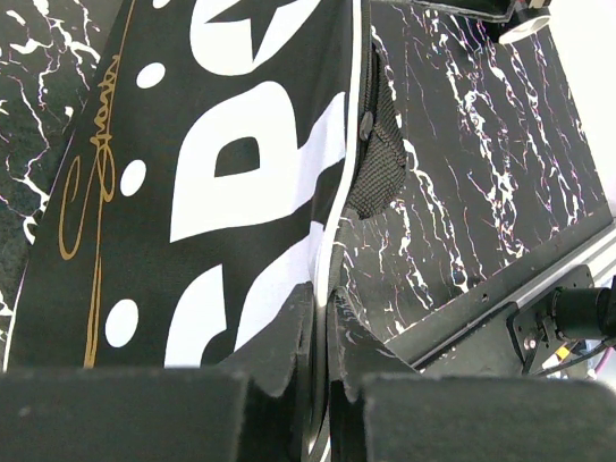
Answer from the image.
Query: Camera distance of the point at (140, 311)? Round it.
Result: 20 centimeters.
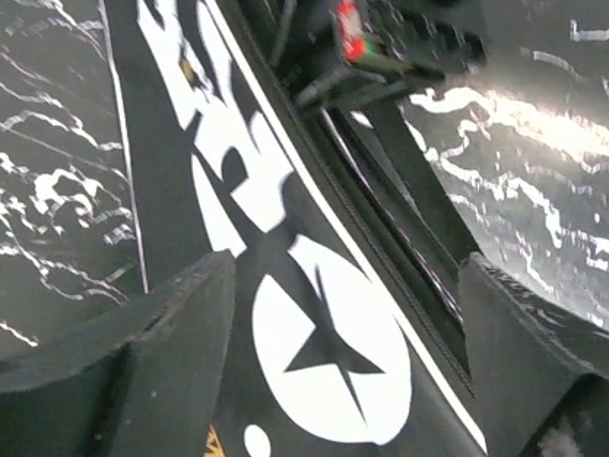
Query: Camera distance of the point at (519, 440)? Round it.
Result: 10 centimeters.
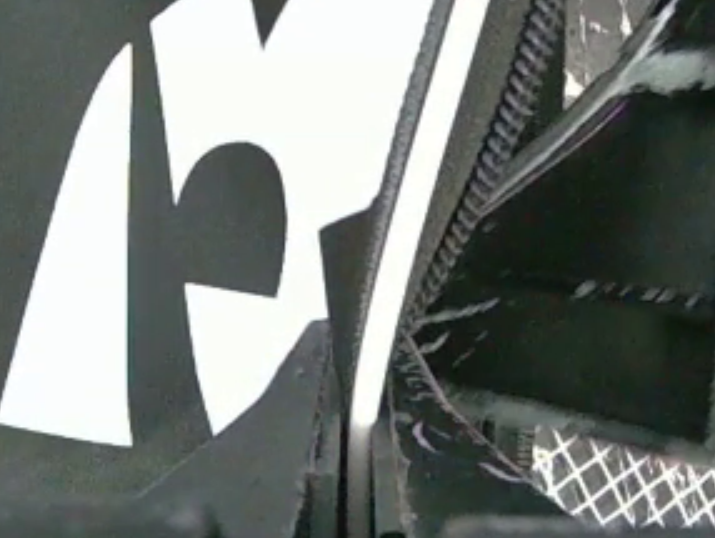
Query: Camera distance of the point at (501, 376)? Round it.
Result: 19 centimeters.
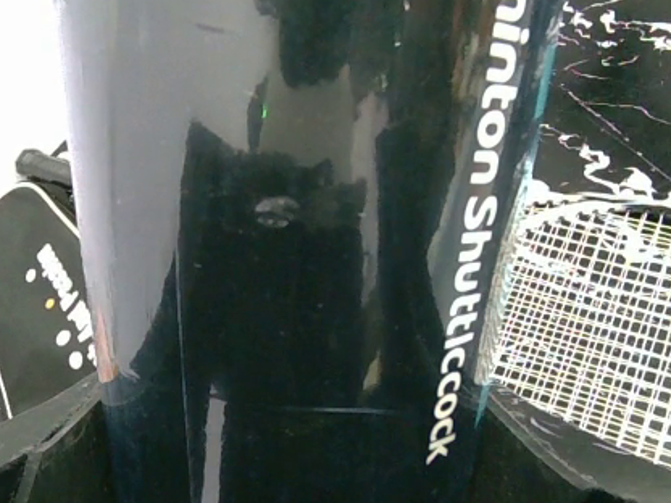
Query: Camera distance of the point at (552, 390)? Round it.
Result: 36 centimeters.
